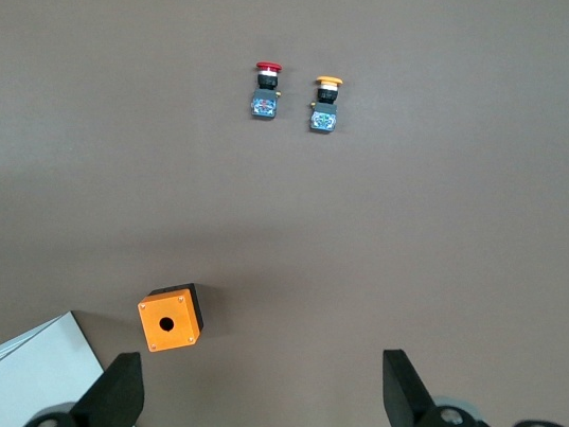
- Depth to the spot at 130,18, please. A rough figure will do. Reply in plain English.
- Seen from the camera, the spot at 130,18 lies at a depth of 61 centimeters.
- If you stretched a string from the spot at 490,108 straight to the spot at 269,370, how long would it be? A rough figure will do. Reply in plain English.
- The distance separating the spot at 490,108 and the spot at 269,370 is roughly 54 centimeters.
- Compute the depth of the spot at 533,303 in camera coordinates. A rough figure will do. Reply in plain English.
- The camera is separated from the spot at 533,303 by 66 centimeters.
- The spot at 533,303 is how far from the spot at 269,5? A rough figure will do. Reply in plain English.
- A straight line from the spot at 269,5 to the spot at 533,303 would be 63 centimeters long.
